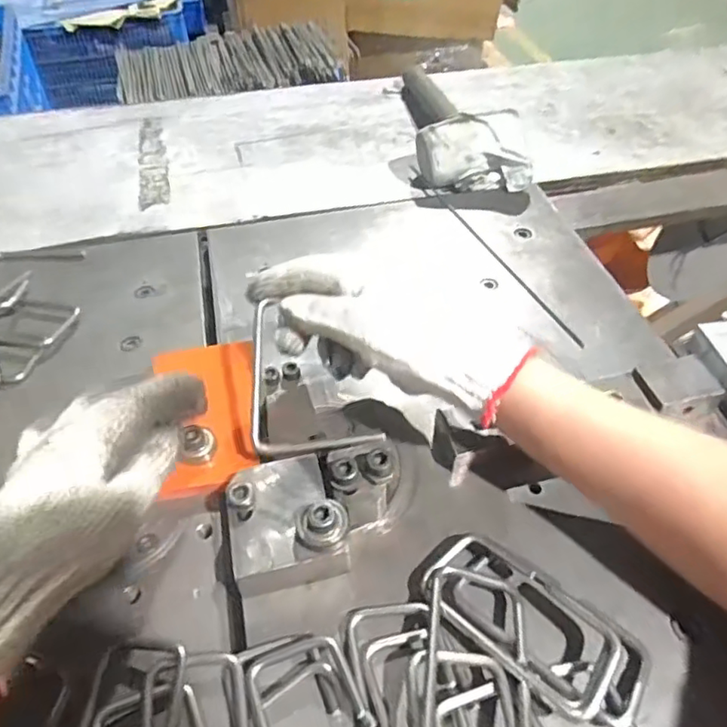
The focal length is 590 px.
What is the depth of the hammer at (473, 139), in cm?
69.1
